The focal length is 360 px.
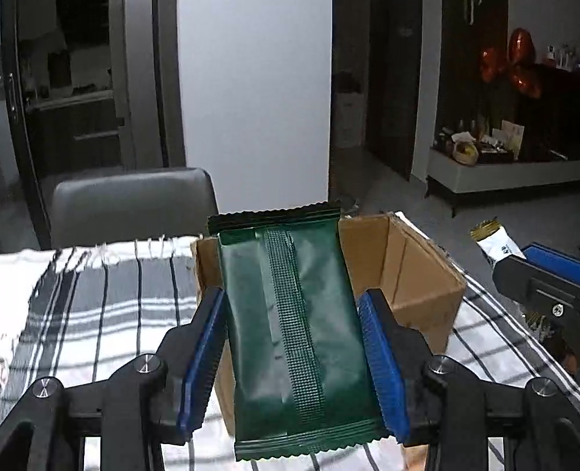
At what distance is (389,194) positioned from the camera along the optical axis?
8.459ft

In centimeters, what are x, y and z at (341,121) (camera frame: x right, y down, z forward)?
(50.3, -111.8, 337.7)

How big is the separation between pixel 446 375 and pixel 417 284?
0.319m

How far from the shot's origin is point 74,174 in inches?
115.89

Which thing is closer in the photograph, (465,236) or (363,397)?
(363,397)

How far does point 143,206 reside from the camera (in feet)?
2.209

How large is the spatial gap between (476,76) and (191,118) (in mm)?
2058

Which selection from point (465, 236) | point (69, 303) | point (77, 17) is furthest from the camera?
point (77, 17)

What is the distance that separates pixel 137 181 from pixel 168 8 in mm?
789

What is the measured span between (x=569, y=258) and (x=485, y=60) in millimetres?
2596

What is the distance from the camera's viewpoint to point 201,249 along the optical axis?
35.6cm

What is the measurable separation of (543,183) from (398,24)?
70.02 inches

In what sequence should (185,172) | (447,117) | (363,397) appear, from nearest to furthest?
(363,397), (185,172), (447,117)

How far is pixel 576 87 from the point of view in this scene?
2.232 meters

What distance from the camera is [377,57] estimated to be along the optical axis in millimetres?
2992

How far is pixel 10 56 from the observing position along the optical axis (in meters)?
0.997

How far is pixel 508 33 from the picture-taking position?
203.3 cm

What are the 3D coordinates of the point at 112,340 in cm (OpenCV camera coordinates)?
(-23.4, 14.3, 42.2)

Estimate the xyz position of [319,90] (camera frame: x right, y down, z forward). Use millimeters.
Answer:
(115, -563, 1320)

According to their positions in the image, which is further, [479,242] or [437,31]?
[437,31]

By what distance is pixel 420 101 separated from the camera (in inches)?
97.54

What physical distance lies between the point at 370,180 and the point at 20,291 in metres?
2.665

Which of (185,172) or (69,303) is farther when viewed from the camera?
(185,172)
